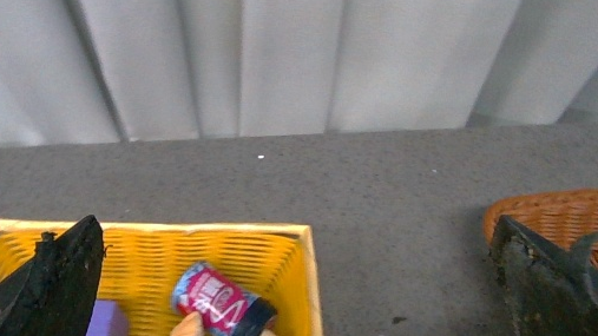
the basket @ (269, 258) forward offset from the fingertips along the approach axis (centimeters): 22
